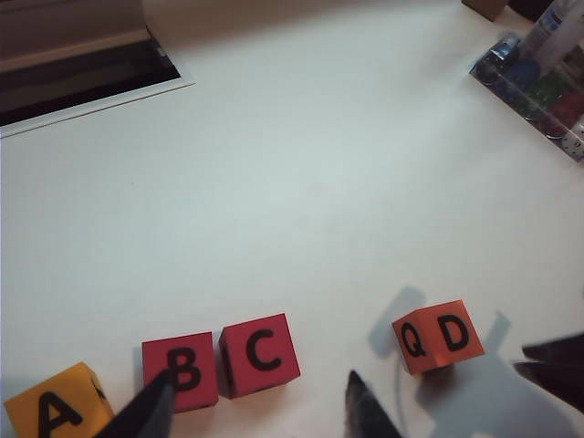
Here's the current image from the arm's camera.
Input: I'd like the distance from the camera to the orange-red cube at column 438, row 336. (Unit: inches)
Output: Approximately 14.3in.
Input: For this image, is the camera closer to the yellow-orange cube at column 56, row 411 or not, when compared with pixel column 278, row 30? Yes or no?
Output: Yes.
Input: What's the distance to pixel column 182, row 229 from the camera position? (Unit: inches)
Output: Approximately 16.0in.
Input: The yellow-orange cube at column 56, row 411 is how far from the orange-red cube at column 438, row 336? (Unit: inches)
Output: Approximately 11.7in.
Input: Distance of pixel column 363, row 337 relative to pixel column 543, row 382? (Unit: inches)
Output: Approximately 6.1in.
Input: How far does pixel column 294, row 253 lie from the point of view of this shot? (Unit: inches)
Output: Approximately 16.7in.
Input: Pixel column 567, row 135 is how far from the camera? (Unit: inches)
Output: Approximately 23.0in.
Input: please estimate depth for pixel column 363, row 337
(Unit: inches)
Output: Approximately 15.7in.
